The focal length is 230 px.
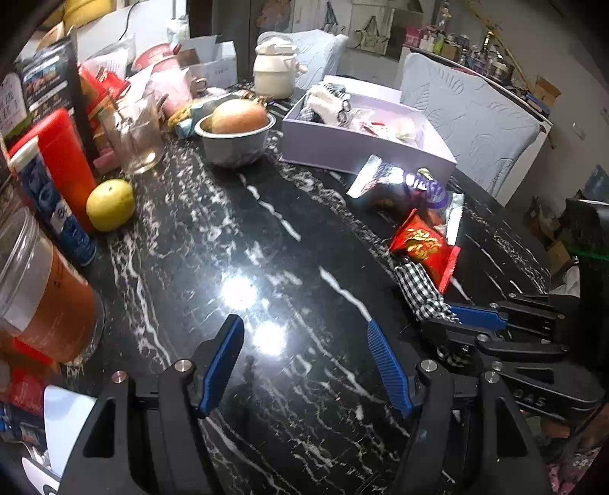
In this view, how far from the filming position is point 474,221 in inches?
9.97

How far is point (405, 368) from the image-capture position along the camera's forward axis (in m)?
0.074

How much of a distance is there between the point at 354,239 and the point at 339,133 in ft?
0.414

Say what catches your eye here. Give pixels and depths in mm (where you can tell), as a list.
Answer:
- yellow fruit (110, 205): 167 mm
- red bottle (65, 163)
- glass jug (139, 133)
- metal bowl (234, 144): 225 mm

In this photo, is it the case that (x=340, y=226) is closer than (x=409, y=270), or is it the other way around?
(x=409, y=270)

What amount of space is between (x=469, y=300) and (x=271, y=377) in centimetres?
18.9

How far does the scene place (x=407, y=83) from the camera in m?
0.501

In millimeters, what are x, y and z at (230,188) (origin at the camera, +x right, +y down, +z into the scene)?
(-81, -76, 242)

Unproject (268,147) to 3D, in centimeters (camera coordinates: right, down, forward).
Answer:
(-5.1, -15.6, 30.3)

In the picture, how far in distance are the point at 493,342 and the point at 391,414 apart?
0.081 metres

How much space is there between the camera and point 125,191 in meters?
0.179

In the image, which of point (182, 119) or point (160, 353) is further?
point (182, 119)

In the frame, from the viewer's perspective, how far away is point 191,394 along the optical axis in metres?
0.062

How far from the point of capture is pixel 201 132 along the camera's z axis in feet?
0.706

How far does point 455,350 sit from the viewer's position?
11.9 cm

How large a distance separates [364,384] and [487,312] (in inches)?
4.07

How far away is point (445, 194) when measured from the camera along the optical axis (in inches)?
7.59

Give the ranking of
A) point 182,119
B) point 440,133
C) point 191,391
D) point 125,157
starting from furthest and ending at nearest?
point 440,133
point 182,119
point 125,157
point 191,391
